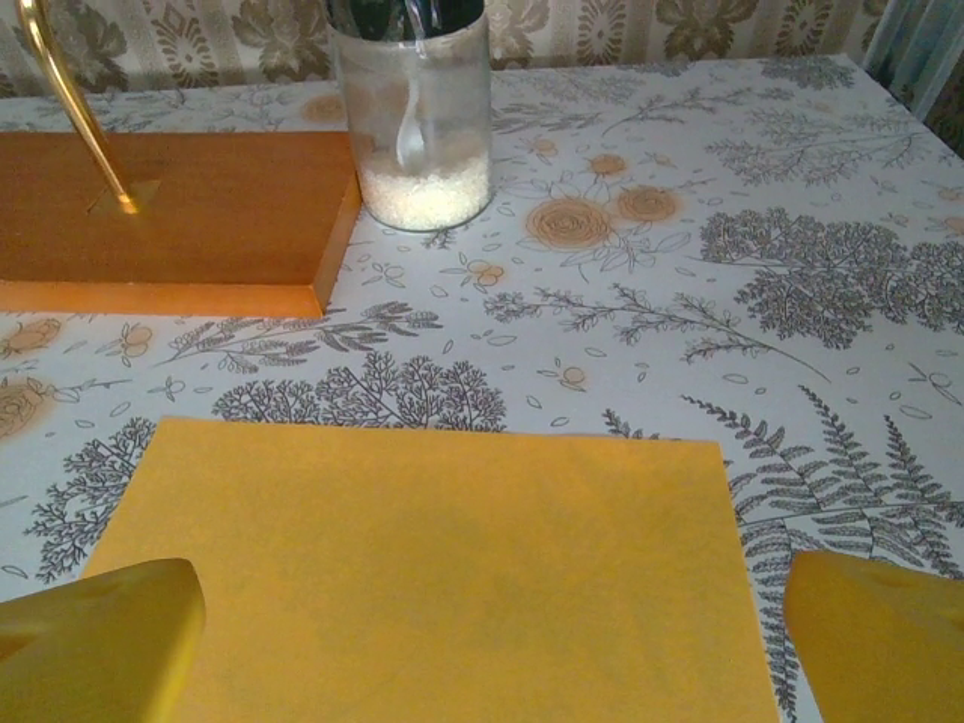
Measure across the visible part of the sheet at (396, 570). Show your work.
Physical size ≈ 19.5 cm
Opposite edges: (86, 570), (746, 570)
Size in the image = 746 - 86 = 660 px
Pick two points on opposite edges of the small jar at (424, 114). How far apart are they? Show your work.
Physical size ≈ 6.1 cm
Opposite edges: (346, 116), (489, 113)
Size in the image = √((489 - 346)² + (116 - 113)²) = 143 px
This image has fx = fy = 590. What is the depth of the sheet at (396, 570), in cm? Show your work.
Distance from the camera = focal length · physical size / size in the image = 590 · 19.5 / 660 = 17.4 cm
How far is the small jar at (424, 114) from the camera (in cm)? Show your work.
Distance from the camera = focal length · physical size / size in the image = 590 · 6.1 / 143 = 25.2 cm
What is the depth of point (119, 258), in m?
0.24
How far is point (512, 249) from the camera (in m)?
0.27
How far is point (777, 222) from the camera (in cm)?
27.7
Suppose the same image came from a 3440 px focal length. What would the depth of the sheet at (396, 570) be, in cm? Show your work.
Distance from the camera = focal length · physical size / size in the image = 3440 · 19.5 / 660 = 101.6 cm
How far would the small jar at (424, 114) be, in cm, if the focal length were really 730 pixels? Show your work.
Distance from the camera = focal length · physical size / size in the image = 730 · 6.1 / 143 = 31.1 cm
